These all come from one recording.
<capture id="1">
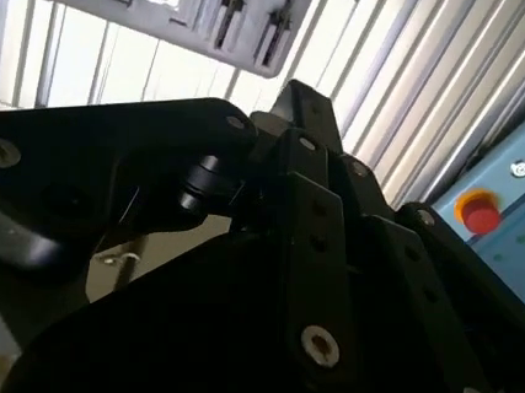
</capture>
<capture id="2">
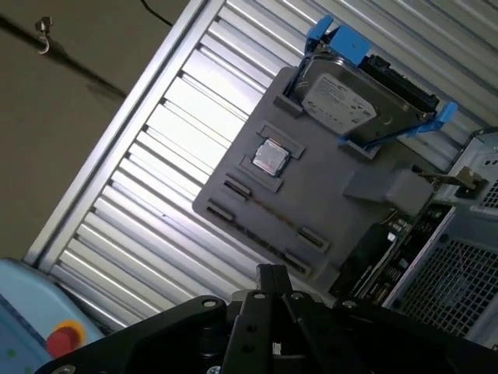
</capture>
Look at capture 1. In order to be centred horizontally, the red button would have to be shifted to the left.
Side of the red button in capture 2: left.
